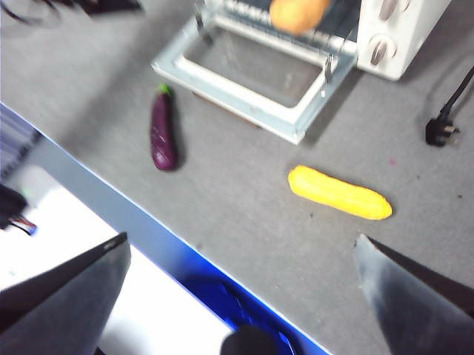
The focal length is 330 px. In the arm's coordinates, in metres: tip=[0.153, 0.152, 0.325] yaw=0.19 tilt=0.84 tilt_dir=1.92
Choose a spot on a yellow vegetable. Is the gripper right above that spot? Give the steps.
Yellow vegetable: pixel (356, 200)
Spot straight below the gripper: (282, 309)
Error right in the picture ≈ 0.099 m
Error up in the picture ≈ 0.123 m
Picture right, in the arm's axes = (cos(yaw), sin(yaw)) = (cos(0.19), sin(0.19)) = (0.982, 0.189)
Picture up, in the arm's axes = (-sin(yaw), cos(yaw)) = (-0.189, 0.982)
Move = error right × picture right + error up × picture up = 0.099 × (0.982, 0.189) + 0.123 × (-0.189, 0.982) = (0.074, 0.139) m
Target = tip + move = (0.153, 0.152) + (0.074, 0.139) = (0.227, 0.291) m
Length of the move = √(0.074² + 0.139²) = 0.157 m
Lined up (within 0.02 m)? 0.157 ≥ 0.02, so no
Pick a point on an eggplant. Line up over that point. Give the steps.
Eggplant: pixel (161, 140)
Spot straight below the gripper: (282, 309)
Error right in the picture ≈ -0.169 m
Error up in the picture ≈ 0.236 m
Picture right, in the arm's axes = (cos(yaw), sin(yaw)) = (cos(0.19), sin(0.19)) = (0.982, 0.189)
Picture up, in the arm's axes = (-sin(yaw), cos(yaw)) = (-0.189, 0.982)
Move = error right × picture right + error up × picture up = -0.169 × (0.982, 0.189) + 0.236 × (-0.189, 0.982) = (-0.211, 0.200) m
Target = tip + move = (0.153, 0.152) + (-0.211, 0.200) = (-0.058, 0.352) m
Length of the move = √((-0.211)² + 0.200²) = 0.291 m
Already lined up (within 0.02 m)? 0.291 ≥ 0.02, so no
